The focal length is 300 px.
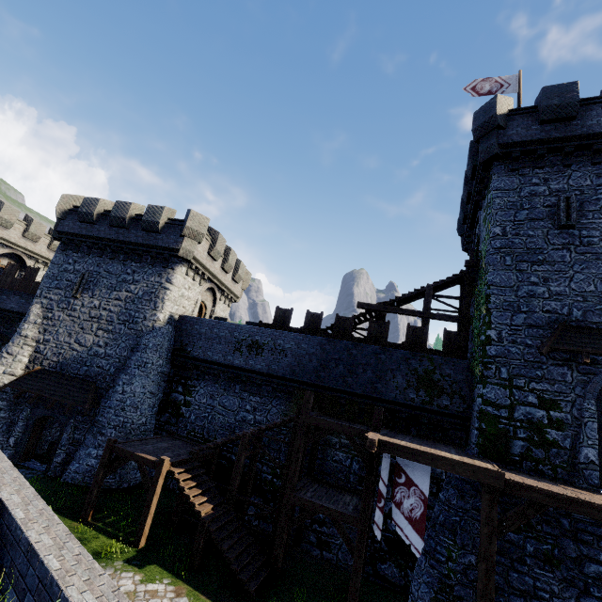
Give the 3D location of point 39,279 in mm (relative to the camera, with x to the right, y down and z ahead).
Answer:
(-26490, -2148, 30547)

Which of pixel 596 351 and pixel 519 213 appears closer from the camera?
pixel 596 351

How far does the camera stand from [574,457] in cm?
1056

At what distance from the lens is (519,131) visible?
1458cm

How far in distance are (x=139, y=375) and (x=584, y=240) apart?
75.1 feet

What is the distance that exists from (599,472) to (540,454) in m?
2.01

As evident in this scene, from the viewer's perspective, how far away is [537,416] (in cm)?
1130

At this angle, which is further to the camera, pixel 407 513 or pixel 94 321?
pixel 94 321

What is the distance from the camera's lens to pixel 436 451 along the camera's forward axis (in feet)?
34.6

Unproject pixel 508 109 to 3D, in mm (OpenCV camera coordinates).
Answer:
(10454, -9648, 15172)

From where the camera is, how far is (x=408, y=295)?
58.7ft

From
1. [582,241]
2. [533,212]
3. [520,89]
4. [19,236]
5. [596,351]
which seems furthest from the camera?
[19,236]

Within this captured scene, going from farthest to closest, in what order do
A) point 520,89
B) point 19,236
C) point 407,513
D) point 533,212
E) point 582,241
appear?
point 19,236, point 520,89, point 533,212, point 582,241, point 407,513

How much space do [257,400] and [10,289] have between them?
74.4 ft

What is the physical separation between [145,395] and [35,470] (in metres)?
7.24

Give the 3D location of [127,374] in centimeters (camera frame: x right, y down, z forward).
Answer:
(-1016, 432, 1762)

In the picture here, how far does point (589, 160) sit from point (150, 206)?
24000 mm

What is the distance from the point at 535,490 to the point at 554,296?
7.66 meters

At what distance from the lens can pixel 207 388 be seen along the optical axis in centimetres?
1870

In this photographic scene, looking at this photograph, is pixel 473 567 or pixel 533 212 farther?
pixel 533 212

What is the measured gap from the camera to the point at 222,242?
22.8 m

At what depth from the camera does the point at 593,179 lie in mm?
13156

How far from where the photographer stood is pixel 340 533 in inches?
447
